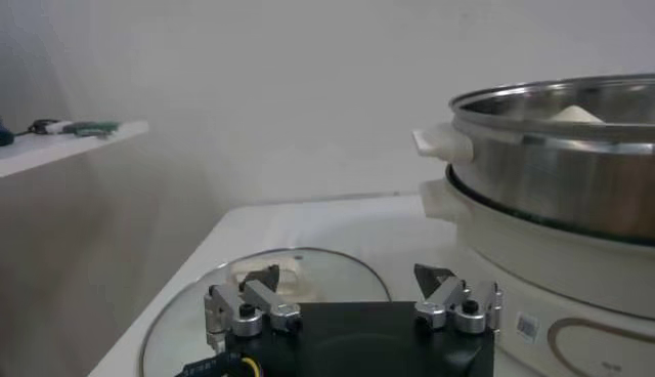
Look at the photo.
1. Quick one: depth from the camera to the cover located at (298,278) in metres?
approx. 0.370m
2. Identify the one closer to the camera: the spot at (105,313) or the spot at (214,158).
the spot at (214,158)
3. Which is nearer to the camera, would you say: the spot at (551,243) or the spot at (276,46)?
the spot at (551,243)
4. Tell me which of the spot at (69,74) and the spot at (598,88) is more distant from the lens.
the spot at (69,74)
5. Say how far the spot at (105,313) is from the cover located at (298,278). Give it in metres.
approx. 0.772m
